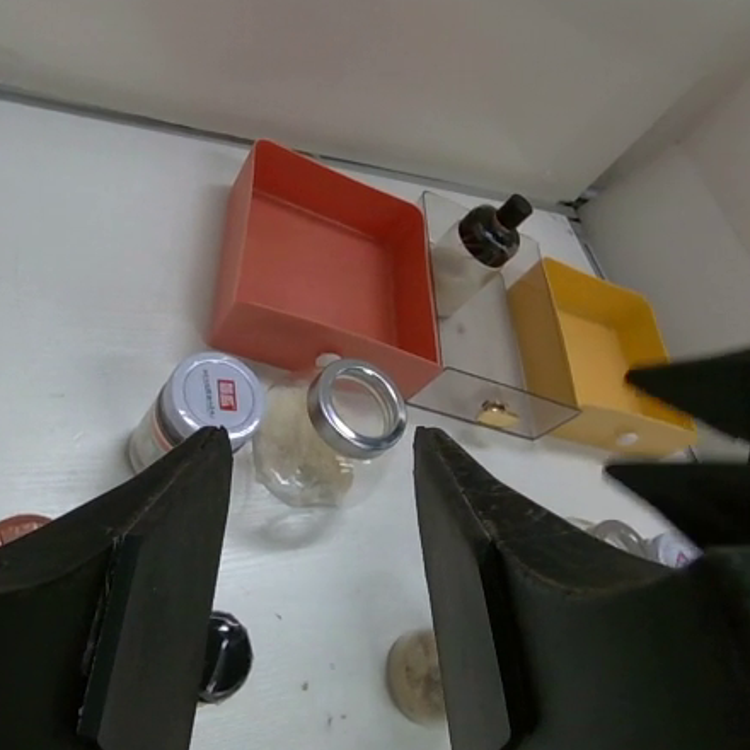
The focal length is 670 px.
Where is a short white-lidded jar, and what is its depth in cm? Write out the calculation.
Position in the image: (212, 391)
Edge pixels: (143, 417), (263, 392)
Span in the image = √((263 − 143)² + (417 − 392)²) = 123 px
True span ≈ 7.6 cm
Distance = focal length × true span ÷ span in the image = 670 × 7.6 ÷ 123 = 41.4 cm
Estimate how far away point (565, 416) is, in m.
0.628
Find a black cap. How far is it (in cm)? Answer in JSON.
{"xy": [227, 667], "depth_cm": 31.2}
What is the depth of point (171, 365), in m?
0.501
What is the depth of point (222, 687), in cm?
30.7
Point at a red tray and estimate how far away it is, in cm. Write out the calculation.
Position in the image: (326, 254)
Edge pixels: (224, 242), (430, 290)
Span in the image = √((430 − 224)² + (290 − 242)²) = 212 px
True span ≈ 19.1 cm
Distance = focal length × true span ÷ span in the image = 670 × 19.1 ÷ 212 = 60.4 cm
